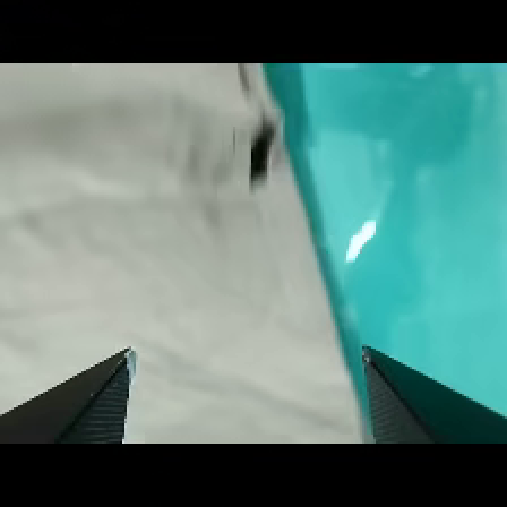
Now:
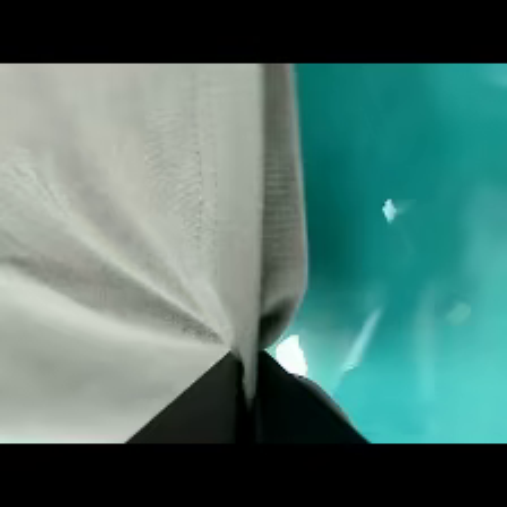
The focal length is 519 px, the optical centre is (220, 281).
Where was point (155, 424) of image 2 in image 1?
on the gripper
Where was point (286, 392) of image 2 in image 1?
on the gripper
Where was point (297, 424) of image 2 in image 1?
on the gripper
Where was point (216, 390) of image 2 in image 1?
on the gripper
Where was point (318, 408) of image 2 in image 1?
on the gripper
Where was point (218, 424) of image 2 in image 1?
on the gripper
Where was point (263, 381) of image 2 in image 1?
on the gripper
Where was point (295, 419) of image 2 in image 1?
on the gripper
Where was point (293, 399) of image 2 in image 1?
on the gripper
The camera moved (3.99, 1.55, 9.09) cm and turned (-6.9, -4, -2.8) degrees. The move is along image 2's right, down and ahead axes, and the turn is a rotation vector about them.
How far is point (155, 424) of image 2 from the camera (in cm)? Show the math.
Same point in image 1: it moves with the camera, so can't triangulate
Estimated depth ≈ 11.2 cm
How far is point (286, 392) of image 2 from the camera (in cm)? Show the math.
Same point in image 1: it moves with the camera, so can't triangulate
Estimated depth ≈ 12.7 cm
